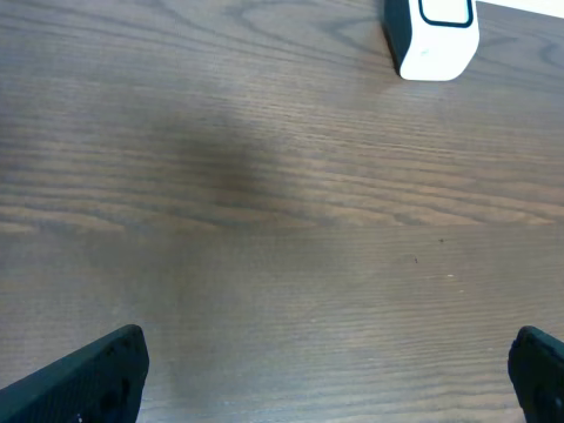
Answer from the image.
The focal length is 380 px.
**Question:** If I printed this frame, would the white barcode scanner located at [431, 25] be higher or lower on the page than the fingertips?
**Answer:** The white barcode scanner located at [431, 25] is higher in the frame.

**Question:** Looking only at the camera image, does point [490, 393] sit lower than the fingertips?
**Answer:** Yes.

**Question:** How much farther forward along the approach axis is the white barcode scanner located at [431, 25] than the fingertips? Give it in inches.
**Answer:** 15.0 inches or so.

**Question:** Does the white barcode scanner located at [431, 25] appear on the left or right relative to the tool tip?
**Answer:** Should be right.

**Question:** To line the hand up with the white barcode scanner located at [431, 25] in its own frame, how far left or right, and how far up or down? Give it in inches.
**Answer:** The gripper should go 4.3 inches right and 2.9 inches up.

